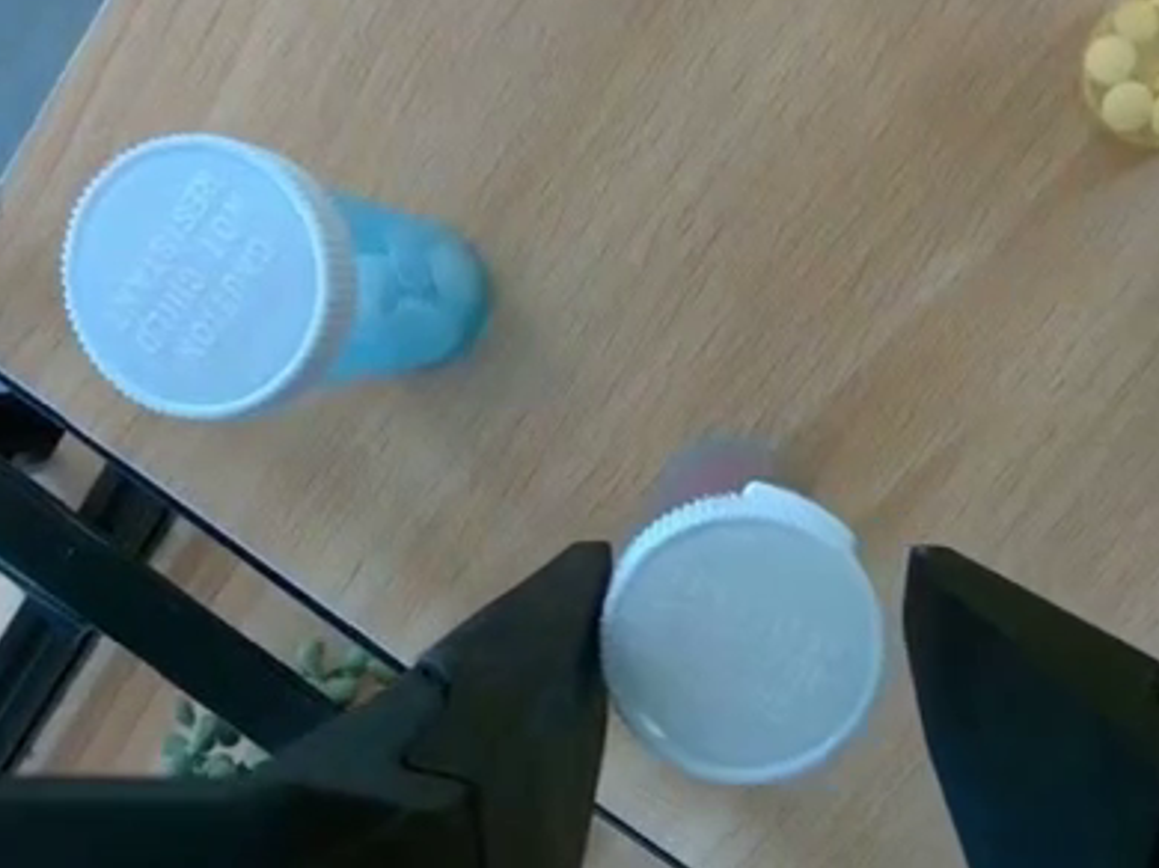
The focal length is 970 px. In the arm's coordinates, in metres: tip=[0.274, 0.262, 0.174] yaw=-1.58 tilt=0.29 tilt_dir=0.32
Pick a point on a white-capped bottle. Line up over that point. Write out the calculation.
White-capped bottle: at (744, 634)
Spot straight below the gripper: (778, 592)
Gap right in the picture ≈ -0.002 m
Gap up in the picture ≈ 0.002 m
Picture right, in the arm's axes = (cos(yaw), sin(yaw)) = (cos(-1.58), sin(-1.58)) = (-0.009, -1.000)
Picture up, in the arm's axes = (-sin(yaw), cos(yaw)) = (1.000, -0.009)
Move = gap right × picture right + gap up × picture up = -0.002 × (-0.009, -1.000) + 0.002 × (1.000, -0.009) = (0.002, 0.002) m
Target = tip + move = (0.274, 0.262) + (0.002, 0.002) = (0.276, 0.264) m
Length of the move = √(0.002² + 0.002²) = 0.003 m
Lined up already (within 0.02 m)? 0.003 < 0.02, so yes
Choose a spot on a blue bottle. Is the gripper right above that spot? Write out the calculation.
Blue bottle: at (242, 274)
Spot straight below the gripper: (778, 592)
Gap right in the picture ≈ -0.047 m
Gap up in the picture ≈ 0.035 m
Picture right, in the arm's axes = (cos(yaw), sin(yaw)) = (cos(-1.58), sin(-1.58)) = (-0.009, -1.000)
Picture up, in the arm's axes = (-sin(yaw), cos(yaw)) = (1.000, -0.009)
Move = gap right × picture right + gap up × picture up = -0.047 × (-0.009, -1.000) + 0.035 × (1.000, -0.009) = (0.035, 0.047) m
Target = tip + move = (0.274, 0.262) + (0.035, 0.047) = (0.309, 0.309) m
Length of the move = √(0.035² + 0.047²) = 0.059 m
Lined up (within 0.02 m)? 0.059 ≥ 0.02, so no
